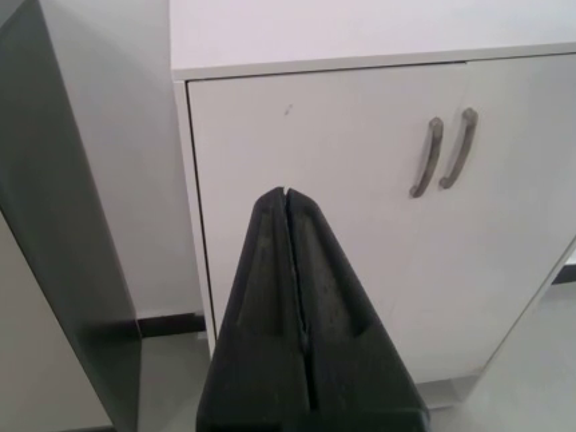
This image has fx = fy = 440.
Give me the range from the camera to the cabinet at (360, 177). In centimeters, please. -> About 42.6 centimeters.
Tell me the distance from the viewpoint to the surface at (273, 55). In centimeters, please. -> 34.7 centimeters.
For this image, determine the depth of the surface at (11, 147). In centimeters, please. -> It's roughly 37.9 centimeters from the lens.
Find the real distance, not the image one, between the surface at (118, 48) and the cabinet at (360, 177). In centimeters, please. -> 35.9 centimeters or so.
